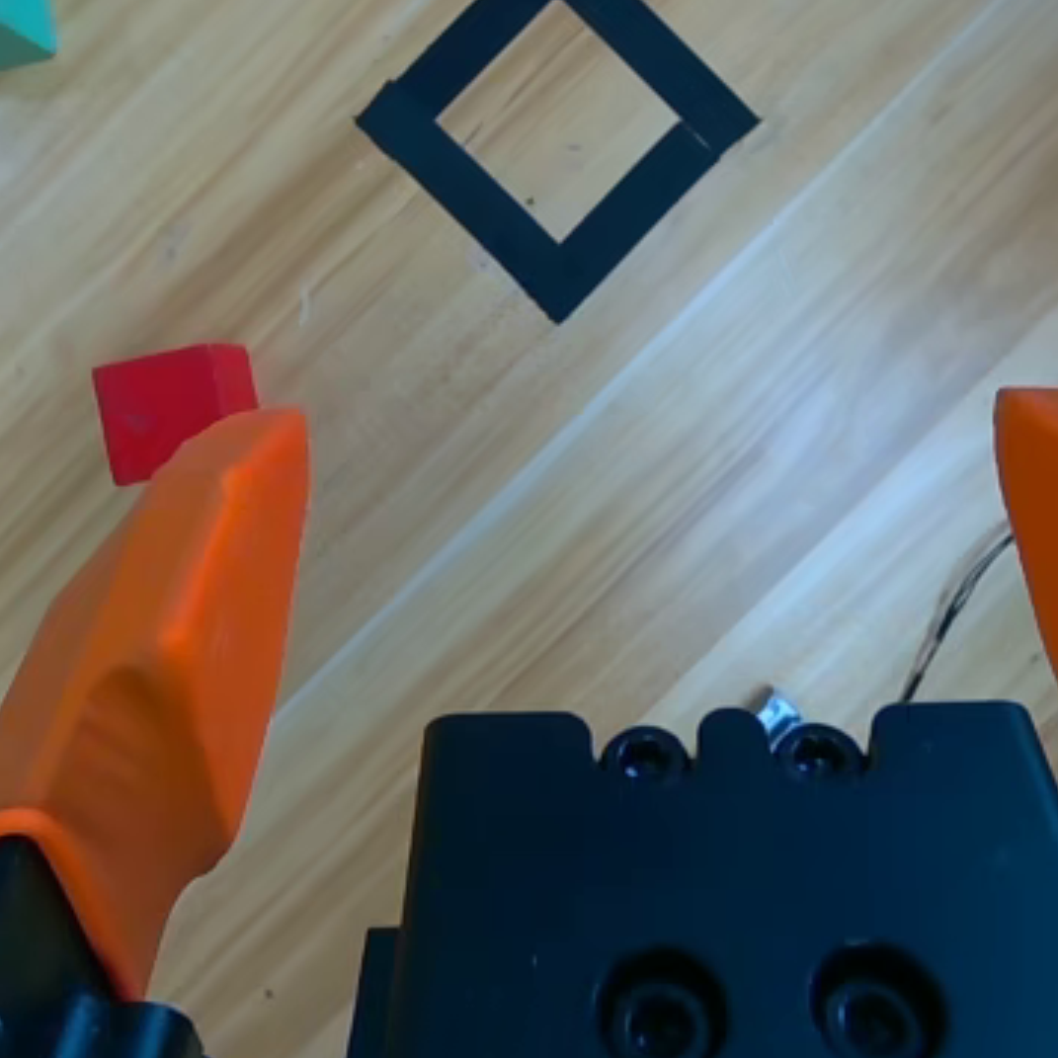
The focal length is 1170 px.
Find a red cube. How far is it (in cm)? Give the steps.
Pixel: (158, 398)
Edge pixels: (104, 427), (257, 393)
Apparent size = √((257 - 104)² + (427 - 393)²) = 157 px
Actual size ≈ 5.1 cm
Depth = focal length · actual size / apparent size = 1170 · 5.1 / 157 = 38.0 cm
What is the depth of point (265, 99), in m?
0.41
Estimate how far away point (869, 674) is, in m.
0.41
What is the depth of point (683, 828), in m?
0.07
